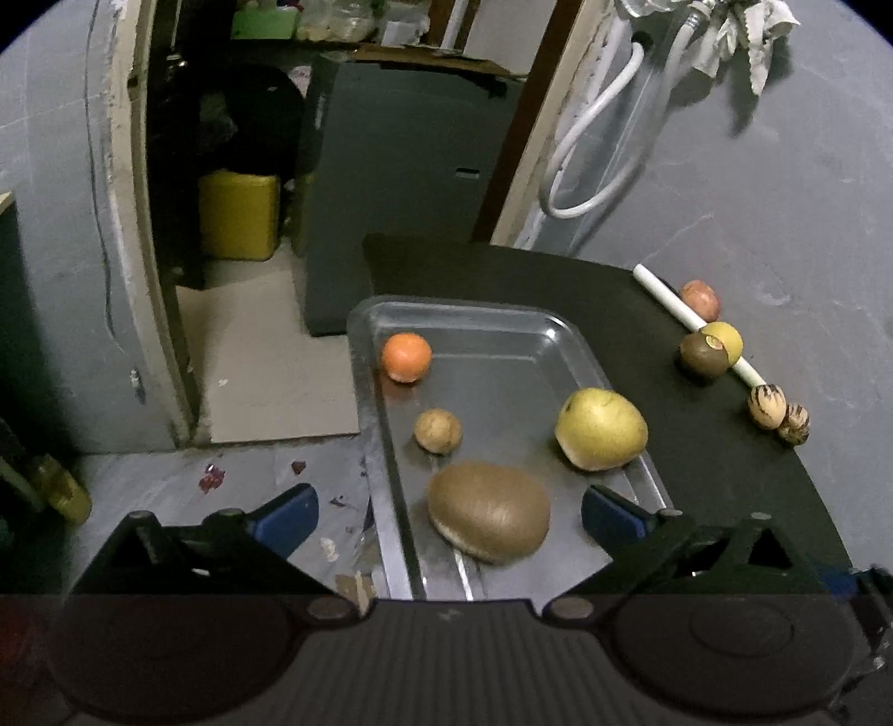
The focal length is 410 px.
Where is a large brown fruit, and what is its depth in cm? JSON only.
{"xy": [489, 510], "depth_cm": 19.2}
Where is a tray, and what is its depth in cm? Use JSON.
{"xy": [385, 520], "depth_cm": 20.0}
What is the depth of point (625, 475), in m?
0.283
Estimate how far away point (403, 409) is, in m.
0.270
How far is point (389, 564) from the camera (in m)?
0.185
